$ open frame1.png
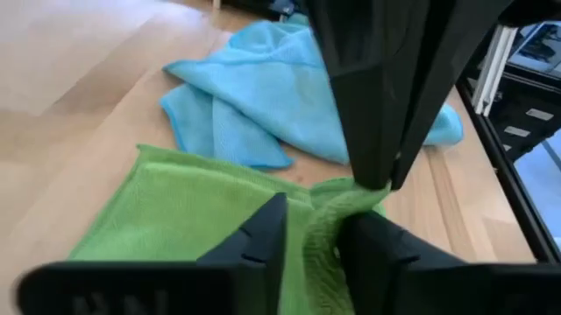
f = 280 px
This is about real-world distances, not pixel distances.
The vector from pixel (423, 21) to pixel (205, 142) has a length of 21.5 cm.
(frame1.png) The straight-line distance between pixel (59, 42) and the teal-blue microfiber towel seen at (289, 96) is 26.5 cm.
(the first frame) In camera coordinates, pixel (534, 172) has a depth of 160.3 cm.
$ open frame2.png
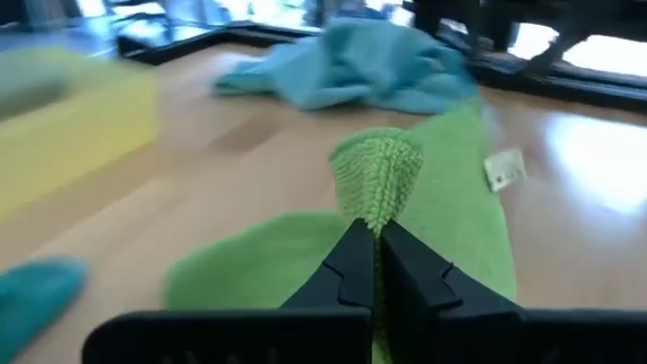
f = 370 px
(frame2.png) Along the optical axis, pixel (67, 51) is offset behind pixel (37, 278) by 23.2 cm.
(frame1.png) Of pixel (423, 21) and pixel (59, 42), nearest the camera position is pixel (423, 21).
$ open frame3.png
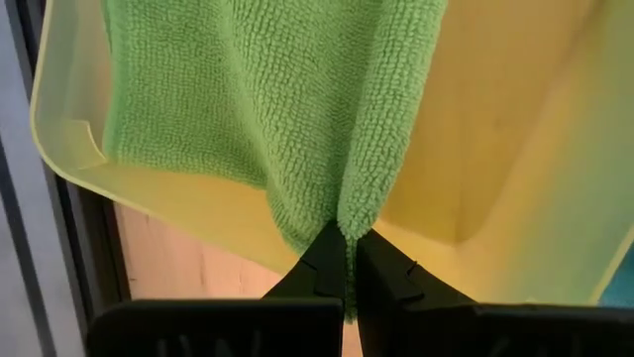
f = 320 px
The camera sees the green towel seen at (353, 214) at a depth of 9.9 cm.
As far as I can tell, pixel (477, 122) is 14.4 cm from the camera.
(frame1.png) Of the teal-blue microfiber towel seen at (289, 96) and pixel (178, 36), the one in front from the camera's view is the teal-blue microfiber towel seen at (289, 96).
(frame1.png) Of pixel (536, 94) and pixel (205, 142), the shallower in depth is pixel (205, 142).
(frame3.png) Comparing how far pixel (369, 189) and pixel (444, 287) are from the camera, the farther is pixel (369, 189).
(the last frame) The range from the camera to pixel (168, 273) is 18.2 cm.
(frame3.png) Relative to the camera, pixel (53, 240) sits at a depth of 17.6 cm.
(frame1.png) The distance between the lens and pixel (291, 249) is 21.4 cm.
